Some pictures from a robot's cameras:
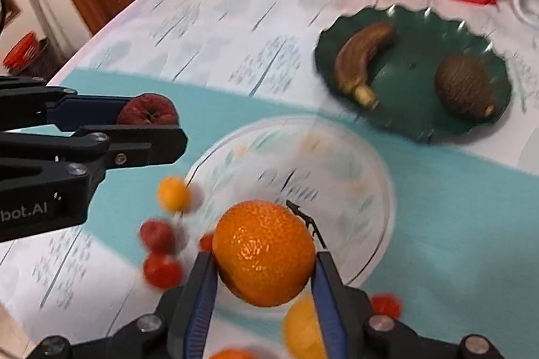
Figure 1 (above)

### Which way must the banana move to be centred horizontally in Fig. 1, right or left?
left

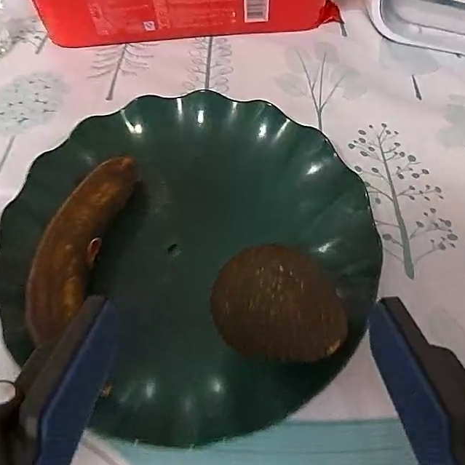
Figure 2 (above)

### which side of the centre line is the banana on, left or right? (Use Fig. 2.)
left

